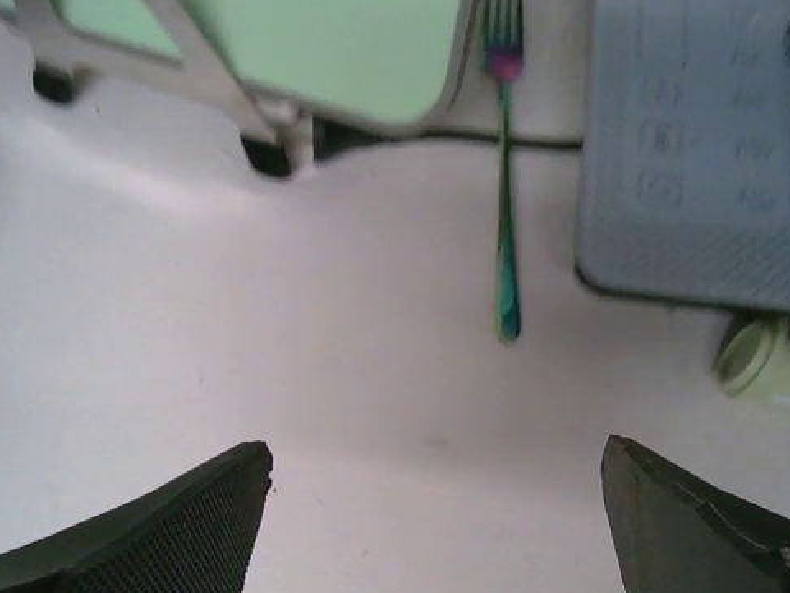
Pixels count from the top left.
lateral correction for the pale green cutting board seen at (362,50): Left: 2.4 cm
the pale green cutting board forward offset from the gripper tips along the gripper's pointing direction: 18.4 cm
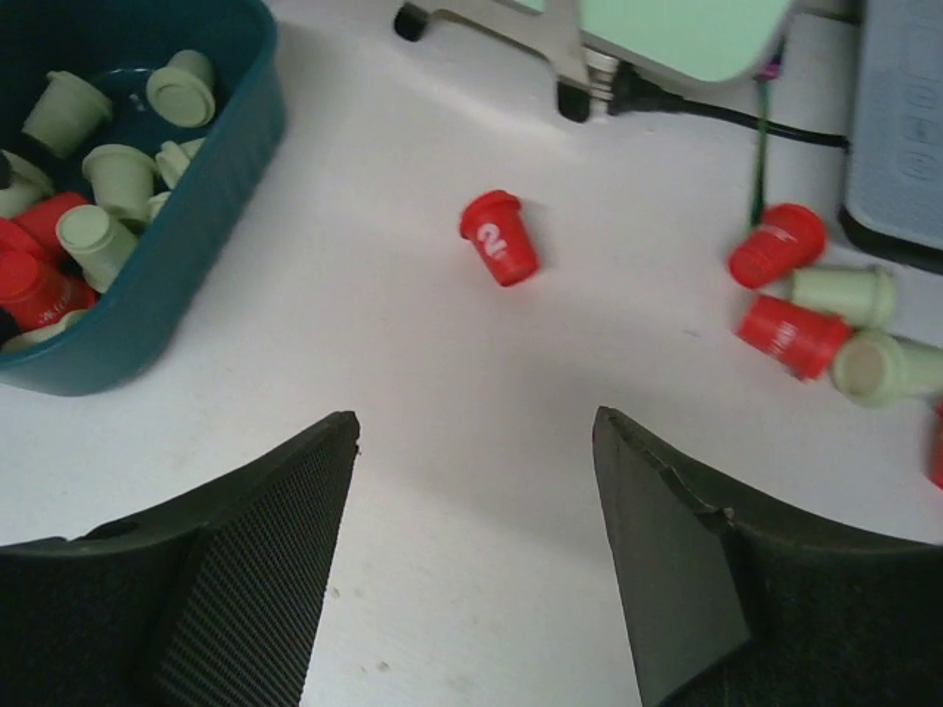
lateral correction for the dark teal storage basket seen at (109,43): Left: 22.6 cm
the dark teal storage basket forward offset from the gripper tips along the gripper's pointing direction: 30.2 cm
